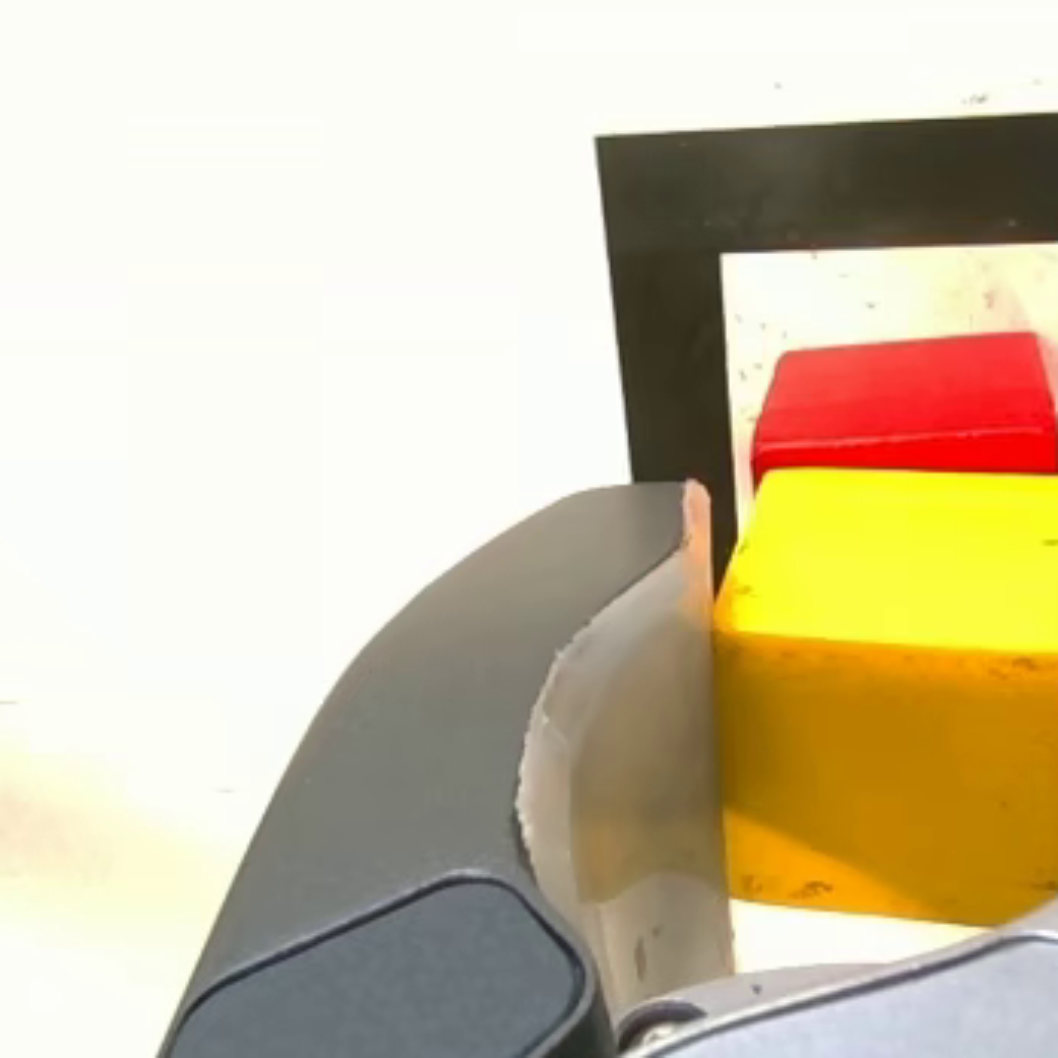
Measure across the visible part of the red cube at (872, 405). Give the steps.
Actual size ≈ 4.0 cm
Edges: (762, 408), (1052, 402)
Apparent size = √((1052 - 762)² + (408 - 402)²) = 290 px
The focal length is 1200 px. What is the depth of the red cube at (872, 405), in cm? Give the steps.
Depth = focal length × actual size / apparent size = 1200 × 4.0 / 290 = 16.6 cm
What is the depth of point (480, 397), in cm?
20.6
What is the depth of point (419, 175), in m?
0.19
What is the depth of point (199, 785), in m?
0.26
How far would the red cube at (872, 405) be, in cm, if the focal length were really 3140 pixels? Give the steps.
Depth = focal length × actual size / apparent size = 3140 × 4.0 / 290 = 43.3 cm
